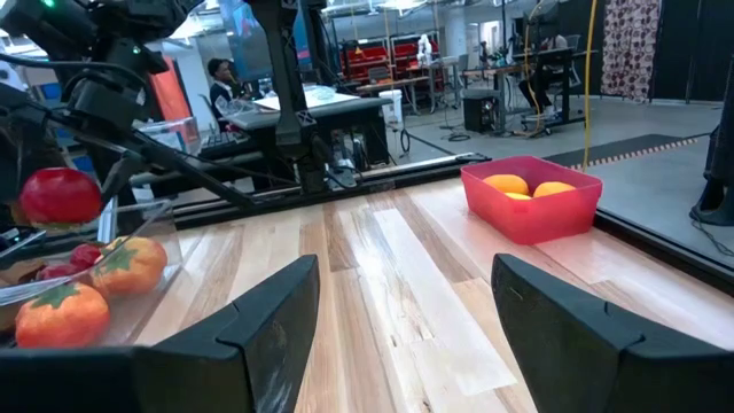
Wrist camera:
[request] The red fruit at (60, 195): how far in front of the fingers, along the direction the hand points?
[reply] Around 0.269 metres forward.
[request] How far does the arm still need to advance before the fingertips are even with the red bin at (546, 218)?
[reply] 0.340 metres ahead.
